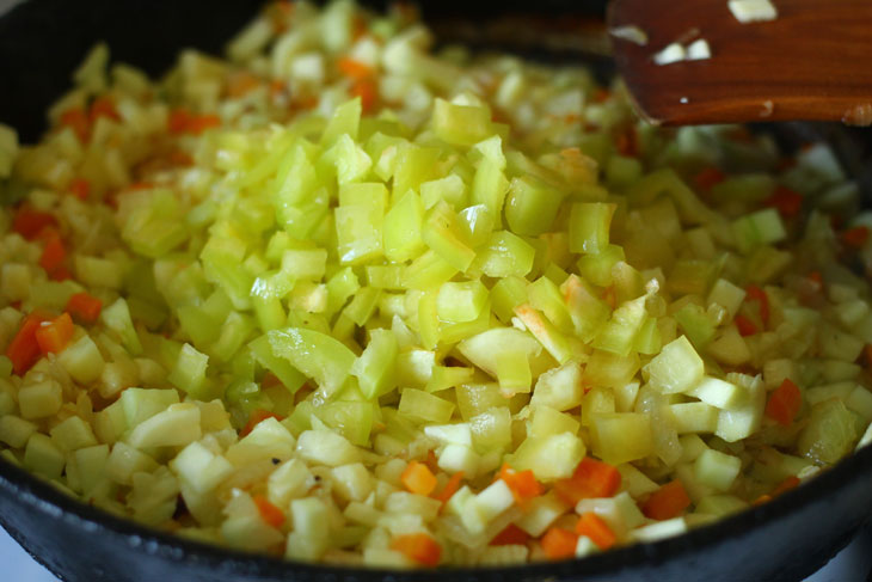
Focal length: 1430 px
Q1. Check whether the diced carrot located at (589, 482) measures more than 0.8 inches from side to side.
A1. nope

